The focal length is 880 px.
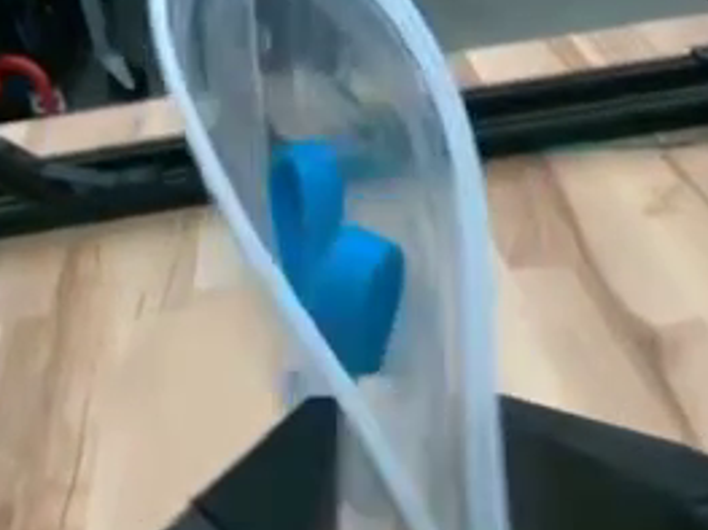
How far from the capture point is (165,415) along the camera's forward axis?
1.387 feet

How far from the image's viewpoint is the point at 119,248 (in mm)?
550

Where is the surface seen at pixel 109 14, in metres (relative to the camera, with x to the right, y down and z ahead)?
(-0.683, -0.694, 2.394)

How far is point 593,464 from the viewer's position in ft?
0.26

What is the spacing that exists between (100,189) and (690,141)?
1.274ft

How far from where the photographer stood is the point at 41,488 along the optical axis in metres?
0.39

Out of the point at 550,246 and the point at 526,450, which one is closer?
the point at 526,450

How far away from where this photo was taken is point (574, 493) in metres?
0.08

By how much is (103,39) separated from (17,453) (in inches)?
83.21

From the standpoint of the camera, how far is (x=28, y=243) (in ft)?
1.87

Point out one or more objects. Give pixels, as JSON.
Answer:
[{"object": "bag", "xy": [329, 262]}]

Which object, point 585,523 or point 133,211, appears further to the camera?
point 133,211

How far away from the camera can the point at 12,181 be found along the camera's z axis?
22.05 inches

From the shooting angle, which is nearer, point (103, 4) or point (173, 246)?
point (173, 246)

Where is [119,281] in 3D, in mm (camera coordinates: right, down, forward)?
(-143, 10, 522)

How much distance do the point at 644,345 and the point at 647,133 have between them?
8.42 inches

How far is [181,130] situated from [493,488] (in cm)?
59.6

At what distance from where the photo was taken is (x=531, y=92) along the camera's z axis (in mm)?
620
